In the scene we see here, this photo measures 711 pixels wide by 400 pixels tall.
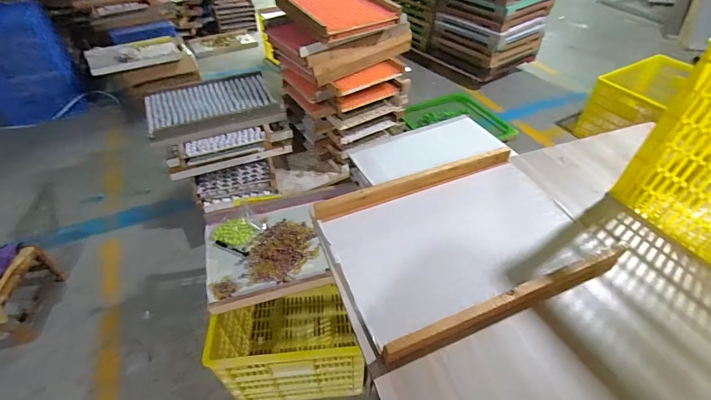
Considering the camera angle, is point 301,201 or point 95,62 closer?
point 301,201

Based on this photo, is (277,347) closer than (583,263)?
No

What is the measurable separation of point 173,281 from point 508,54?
2.226m

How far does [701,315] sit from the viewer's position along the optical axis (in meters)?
0.685

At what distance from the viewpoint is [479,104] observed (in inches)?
88.30

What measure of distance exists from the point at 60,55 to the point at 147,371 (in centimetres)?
208.6

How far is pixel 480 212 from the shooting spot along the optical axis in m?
0.865

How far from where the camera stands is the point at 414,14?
255.7 centimetres

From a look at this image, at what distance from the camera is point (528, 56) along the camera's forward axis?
239.3cm

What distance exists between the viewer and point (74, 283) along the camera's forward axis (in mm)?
1453

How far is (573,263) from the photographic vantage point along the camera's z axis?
29.99 inches

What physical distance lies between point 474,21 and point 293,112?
4.219 feet

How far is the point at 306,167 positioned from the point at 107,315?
40.54 inches

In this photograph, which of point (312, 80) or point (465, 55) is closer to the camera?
point (312, 80)

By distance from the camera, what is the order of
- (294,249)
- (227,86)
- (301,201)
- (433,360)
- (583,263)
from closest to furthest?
1. (433,360)
2. (583,263)
3. (294,249)
4. (301,201)
5. (227,86)

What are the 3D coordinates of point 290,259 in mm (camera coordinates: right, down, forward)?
(-209, 193, 1151)

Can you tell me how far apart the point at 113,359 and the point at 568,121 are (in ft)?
8.292

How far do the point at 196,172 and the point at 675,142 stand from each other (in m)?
1.555

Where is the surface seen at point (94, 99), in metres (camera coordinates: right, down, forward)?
(-1.713, -0.660, 2.342)

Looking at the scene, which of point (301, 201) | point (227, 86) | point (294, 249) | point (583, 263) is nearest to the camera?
point (583, 263)

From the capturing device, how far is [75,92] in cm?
226.8

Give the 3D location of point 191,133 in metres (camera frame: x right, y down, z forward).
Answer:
(-0.670, -0.273, 1.458)

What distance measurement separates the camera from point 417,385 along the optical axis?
23.35 inches
